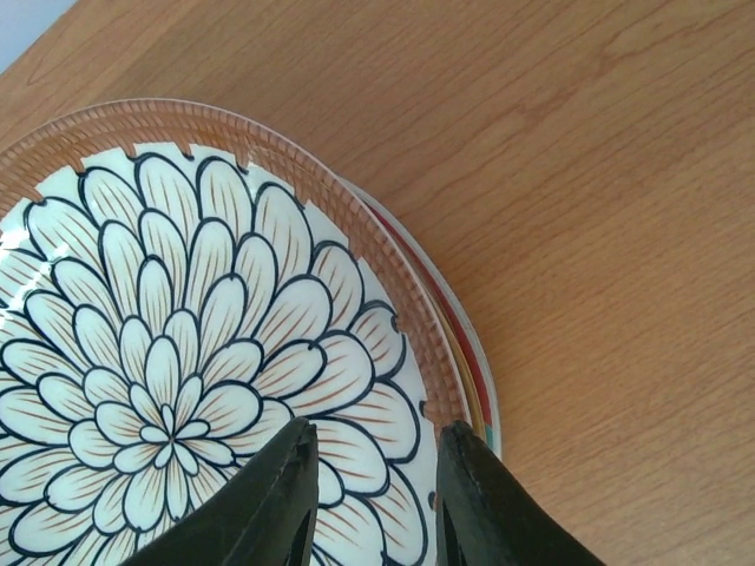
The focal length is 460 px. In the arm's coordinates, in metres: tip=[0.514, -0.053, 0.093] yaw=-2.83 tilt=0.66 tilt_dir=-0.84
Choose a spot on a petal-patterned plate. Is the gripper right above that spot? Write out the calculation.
Petal-patterned plate: pixel (203, 291)
Spot straight below the gripper: (406, 421)
Gap right in the picture ≈ -0.074 m
Gap up in the picture ≈ 0.035 m
Picture right, in the arm's axes = (cos(yaw), sin(yaw)) = (cos(-2.83), sin(-2.83)) = (-0.952, -0.307)
Picture up, in the arm's axes = (-sin(yaw), cos(yaw)) = (0.307, -0.952)
Move = gap right · picture right + gap up · picture up = -0.074 · (-0.952, -0.307) + 0.035 · (0.307, -0.952) = (0.081, -0.011) m
Target = tip + move = (0.514, -0.053) + (0.081, -0.011) = (0.595, -0.064) m
Length of the move = √(0.081² + (-0.011)²) = 0.082 m
Lined up (within 0.02 m)? 0.082 ≥ 0.02, so no
